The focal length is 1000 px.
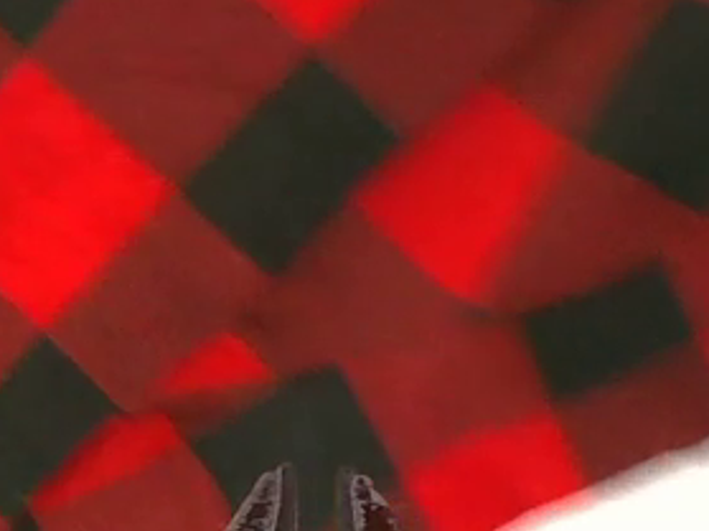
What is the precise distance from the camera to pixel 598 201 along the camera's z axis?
0.217 meters

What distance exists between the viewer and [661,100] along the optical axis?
0.216m

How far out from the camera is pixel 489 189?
21.7 centimetres

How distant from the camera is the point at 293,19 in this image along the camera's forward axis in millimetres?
208

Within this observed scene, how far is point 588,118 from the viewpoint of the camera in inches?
8.54

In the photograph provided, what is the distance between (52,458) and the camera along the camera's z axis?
21.2cm

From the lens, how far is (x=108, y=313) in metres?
0.210

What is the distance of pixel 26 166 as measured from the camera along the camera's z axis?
208 mm

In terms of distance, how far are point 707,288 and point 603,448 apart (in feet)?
0.138

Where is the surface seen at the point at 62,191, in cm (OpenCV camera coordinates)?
(-6.1, -1.5, 20.9)

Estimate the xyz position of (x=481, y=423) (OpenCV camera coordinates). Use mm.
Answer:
(28, 35, 219)

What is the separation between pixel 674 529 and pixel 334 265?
10.5 cm

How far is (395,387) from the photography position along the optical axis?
217 mm

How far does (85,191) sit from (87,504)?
0.070 metres

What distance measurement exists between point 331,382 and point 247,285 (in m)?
0.028

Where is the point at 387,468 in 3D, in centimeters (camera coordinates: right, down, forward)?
(0.7, 4.5, 21.6)

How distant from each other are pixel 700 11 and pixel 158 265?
4.92 inches

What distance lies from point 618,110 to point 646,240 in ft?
0.094
